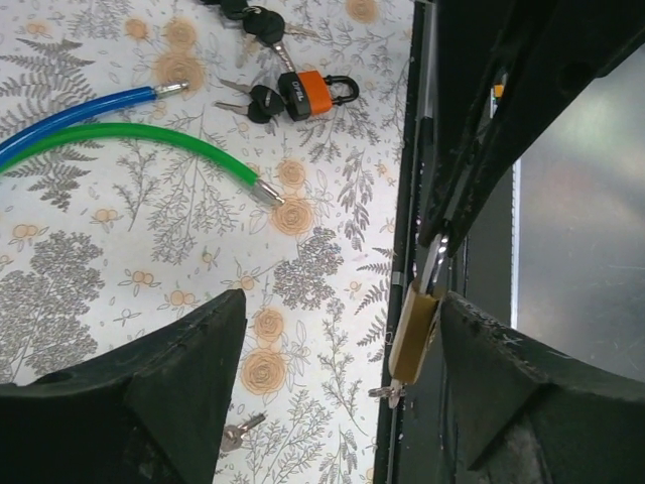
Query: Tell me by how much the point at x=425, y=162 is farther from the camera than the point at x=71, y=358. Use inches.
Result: 4.8 in
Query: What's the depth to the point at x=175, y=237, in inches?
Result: 15.4 in
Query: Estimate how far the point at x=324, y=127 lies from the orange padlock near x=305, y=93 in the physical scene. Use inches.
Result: 1.6 in
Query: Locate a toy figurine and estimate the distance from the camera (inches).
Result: not found
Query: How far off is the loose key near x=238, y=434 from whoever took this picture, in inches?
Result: 14.4 in
